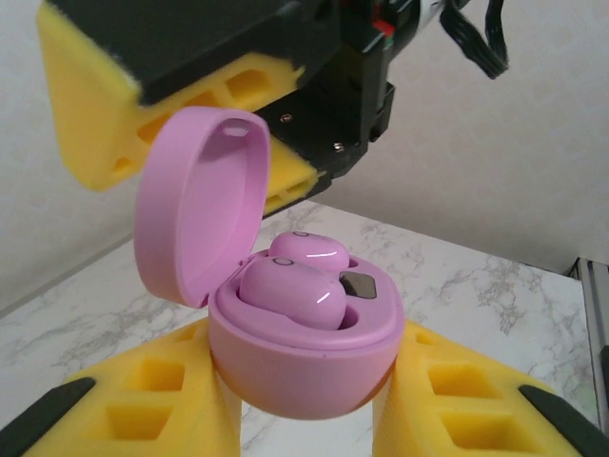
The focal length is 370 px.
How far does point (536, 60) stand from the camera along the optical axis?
1.804ft

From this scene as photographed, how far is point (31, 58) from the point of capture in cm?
46.9

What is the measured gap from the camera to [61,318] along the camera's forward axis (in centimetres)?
50.2

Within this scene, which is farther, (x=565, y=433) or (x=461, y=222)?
(x=461, y=222)

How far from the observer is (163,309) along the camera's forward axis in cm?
52.3

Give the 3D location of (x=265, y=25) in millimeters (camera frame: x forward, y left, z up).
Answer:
(72, 7, 39)

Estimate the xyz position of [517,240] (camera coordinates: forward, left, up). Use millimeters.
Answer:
(694, -403, -23)

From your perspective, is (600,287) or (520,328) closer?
(520,328)

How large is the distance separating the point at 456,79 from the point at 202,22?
64.1cm

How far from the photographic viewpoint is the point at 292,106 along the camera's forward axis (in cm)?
15.4

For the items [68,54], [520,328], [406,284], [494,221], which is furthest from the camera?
[494,221]

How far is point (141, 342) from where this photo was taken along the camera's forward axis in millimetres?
474

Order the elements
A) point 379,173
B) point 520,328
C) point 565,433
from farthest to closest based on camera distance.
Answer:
point 379,173
point 520,328
point 565,433

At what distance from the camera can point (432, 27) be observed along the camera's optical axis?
59.2cm

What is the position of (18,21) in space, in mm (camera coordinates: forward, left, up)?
(445, 341, 249)

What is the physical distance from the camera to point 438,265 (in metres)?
0.62

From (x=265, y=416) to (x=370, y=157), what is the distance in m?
0.53

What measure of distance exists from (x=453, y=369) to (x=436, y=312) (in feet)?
1.63

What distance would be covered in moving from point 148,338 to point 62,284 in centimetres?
19.2

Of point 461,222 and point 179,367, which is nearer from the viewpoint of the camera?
point 179,367

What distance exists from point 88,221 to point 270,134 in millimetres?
580

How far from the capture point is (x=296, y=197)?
0.526 feet
